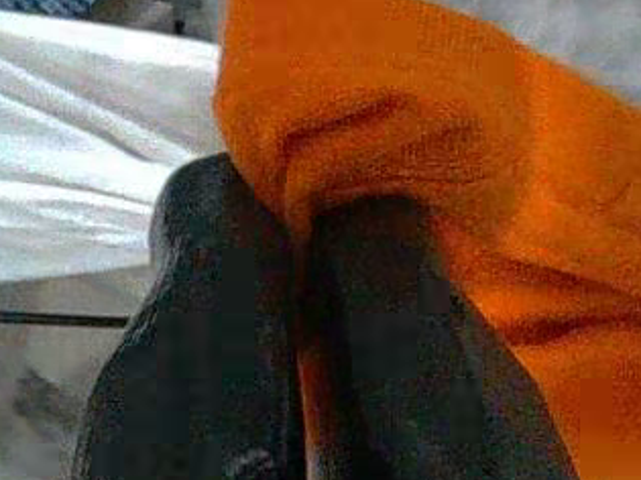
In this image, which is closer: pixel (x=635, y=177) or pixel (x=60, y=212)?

pixel (x=635, y=177)

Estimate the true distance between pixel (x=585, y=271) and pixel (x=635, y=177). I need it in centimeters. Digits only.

1.2

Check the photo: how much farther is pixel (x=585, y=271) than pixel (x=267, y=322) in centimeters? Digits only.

3.2

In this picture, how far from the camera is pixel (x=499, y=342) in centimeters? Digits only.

7.0

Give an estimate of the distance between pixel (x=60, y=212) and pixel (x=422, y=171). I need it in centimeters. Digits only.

63.6

